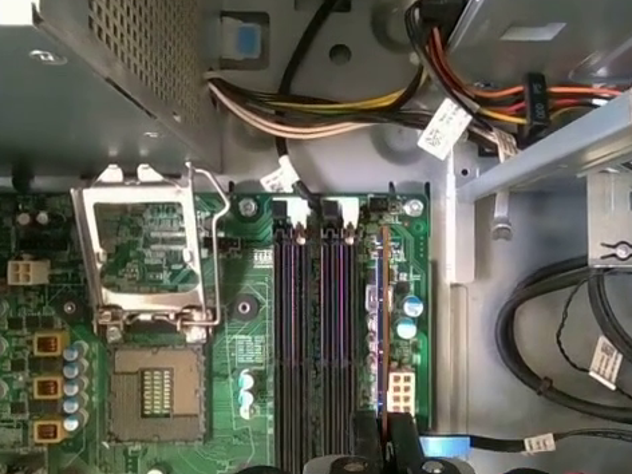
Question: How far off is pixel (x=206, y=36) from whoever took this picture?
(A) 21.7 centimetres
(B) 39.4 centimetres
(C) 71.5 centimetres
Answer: (A)

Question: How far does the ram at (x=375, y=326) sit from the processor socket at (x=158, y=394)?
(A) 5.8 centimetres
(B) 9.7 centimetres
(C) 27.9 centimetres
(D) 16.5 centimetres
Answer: (B)

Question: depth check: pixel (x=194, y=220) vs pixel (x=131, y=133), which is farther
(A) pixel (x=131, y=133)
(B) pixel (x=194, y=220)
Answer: (B)

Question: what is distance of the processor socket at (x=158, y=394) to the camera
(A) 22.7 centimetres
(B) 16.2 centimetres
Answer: (A)

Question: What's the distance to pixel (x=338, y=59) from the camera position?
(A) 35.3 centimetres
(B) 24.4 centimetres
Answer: (B)

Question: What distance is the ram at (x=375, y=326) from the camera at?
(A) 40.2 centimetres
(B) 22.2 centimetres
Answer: (B)

